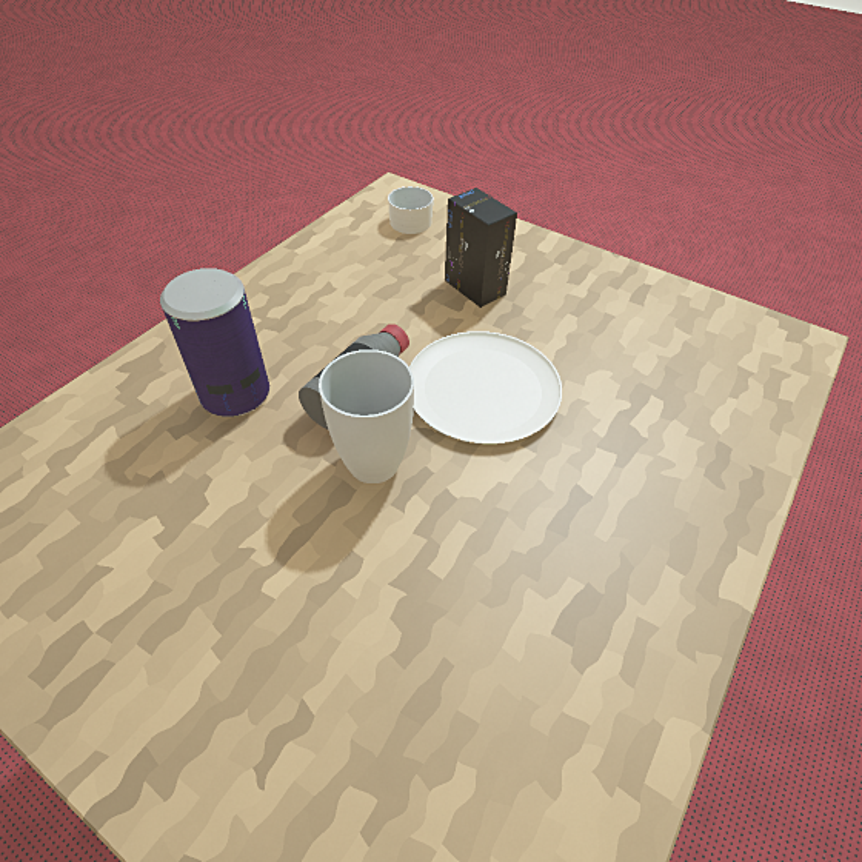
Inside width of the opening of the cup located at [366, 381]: 67 millimeters
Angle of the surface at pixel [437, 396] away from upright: 90 deg
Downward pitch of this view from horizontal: 50 deg
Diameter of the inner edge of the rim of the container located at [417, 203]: 54 millimeters
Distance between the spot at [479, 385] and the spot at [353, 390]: 144 millimeters
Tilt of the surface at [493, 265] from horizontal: 90 deg
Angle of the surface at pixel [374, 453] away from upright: 6 deg
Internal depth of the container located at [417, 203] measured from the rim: 30 millimeters
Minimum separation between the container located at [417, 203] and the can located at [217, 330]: 288 millimeters
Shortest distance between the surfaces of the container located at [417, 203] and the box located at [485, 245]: 95 millimeters
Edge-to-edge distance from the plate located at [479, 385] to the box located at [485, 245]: 51 millimeters
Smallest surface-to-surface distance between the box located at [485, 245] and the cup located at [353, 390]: 205 millimeters
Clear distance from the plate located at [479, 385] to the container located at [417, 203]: 207 millimeters
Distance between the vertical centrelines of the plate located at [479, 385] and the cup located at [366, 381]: 135 millimeters
